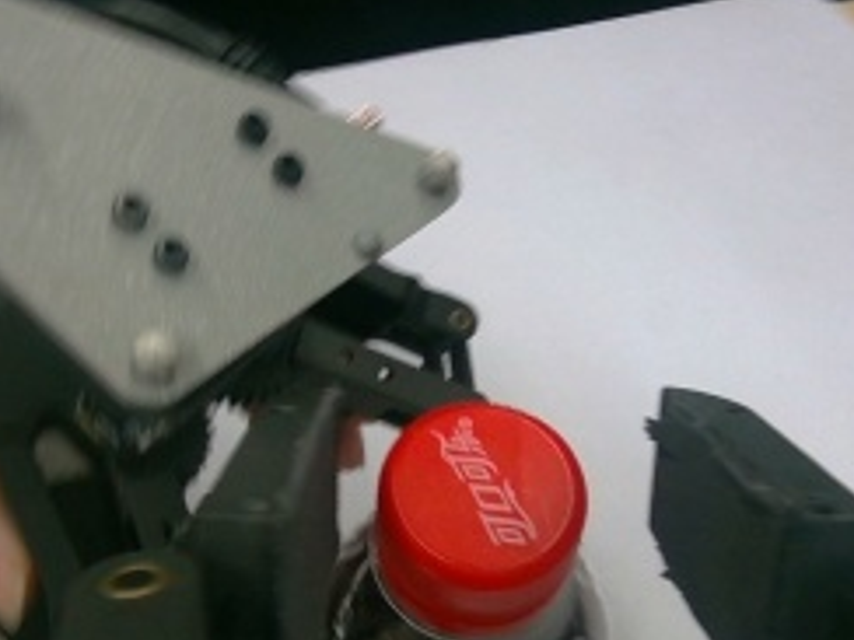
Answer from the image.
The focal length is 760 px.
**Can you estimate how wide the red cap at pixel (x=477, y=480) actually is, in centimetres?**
3 centimetres

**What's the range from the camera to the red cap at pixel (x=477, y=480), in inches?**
4 inches

